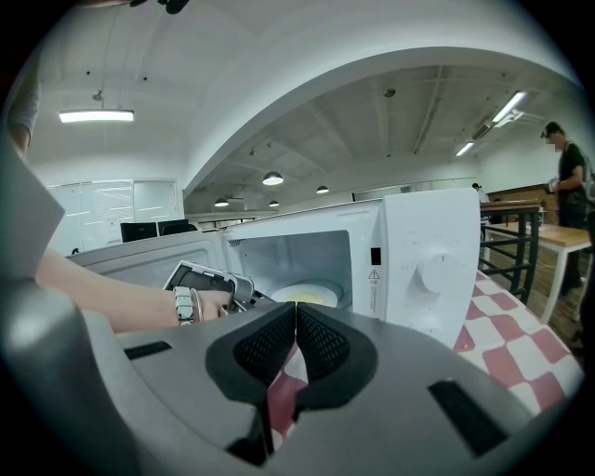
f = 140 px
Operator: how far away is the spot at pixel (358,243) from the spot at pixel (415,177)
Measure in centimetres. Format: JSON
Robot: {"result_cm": 602}
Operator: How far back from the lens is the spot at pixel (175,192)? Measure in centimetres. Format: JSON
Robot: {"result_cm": 240}
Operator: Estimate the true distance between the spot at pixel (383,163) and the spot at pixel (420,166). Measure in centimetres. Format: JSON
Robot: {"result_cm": 139}
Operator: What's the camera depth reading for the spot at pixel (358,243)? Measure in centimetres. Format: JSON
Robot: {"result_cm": 17}
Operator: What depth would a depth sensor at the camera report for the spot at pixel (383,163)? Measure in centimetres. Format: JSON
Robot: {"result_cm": 441}
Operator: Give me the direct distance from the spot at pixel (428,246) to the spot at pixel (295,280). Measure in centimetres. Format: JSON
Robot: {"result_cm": 40}
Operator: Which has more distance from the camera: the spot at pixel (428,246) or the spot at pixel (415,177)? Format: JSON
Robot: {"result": "spot at pixel (415,177)"}
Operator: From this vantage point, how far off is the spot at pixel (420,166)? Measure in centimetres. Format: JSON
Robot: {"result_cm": 378}
